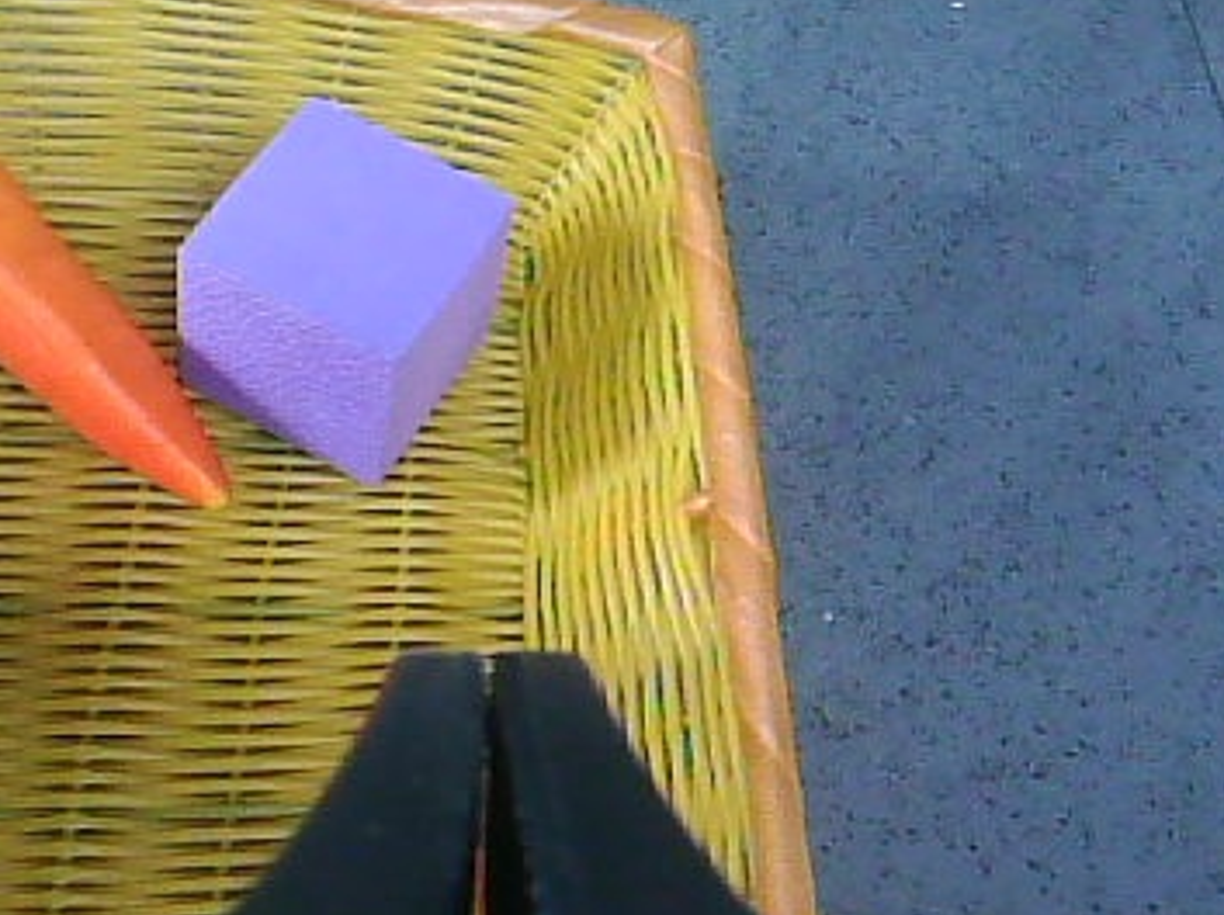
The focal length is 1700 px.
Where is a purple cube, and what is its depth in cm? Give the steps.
Position in the image: (345, 265)
Opposite edges: (260, 424), (412, 148)
Size in the image = √((412 - 260)² + (424 - 148)²) = 315 px
Real size ≈ 7.9 cm
Distance = focal length × real size / size in the image = 1700 × 7.9 / 315 = 42.6 cm
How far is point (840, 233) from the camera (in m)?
0.525
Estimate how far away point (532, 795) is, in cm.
9.1
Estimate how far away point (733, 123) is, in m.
0.543
